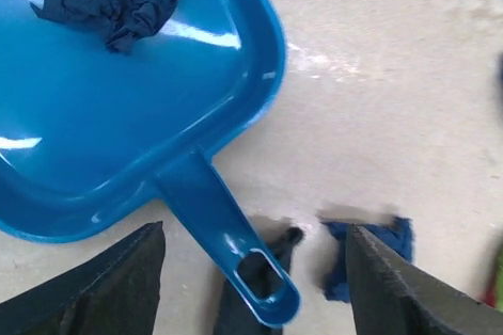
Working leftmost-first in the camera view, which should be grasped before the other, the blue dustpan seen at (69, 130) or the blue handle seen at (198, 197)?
The blue dustpan
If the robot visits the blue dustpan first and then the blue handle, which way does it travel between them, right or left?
Right
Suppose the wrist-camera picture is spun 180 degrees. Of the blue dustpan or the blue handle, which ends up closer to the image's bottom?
The blue dustpan
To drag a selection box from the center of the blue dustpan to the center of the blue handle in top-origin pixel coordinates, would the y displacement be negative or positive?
Positive
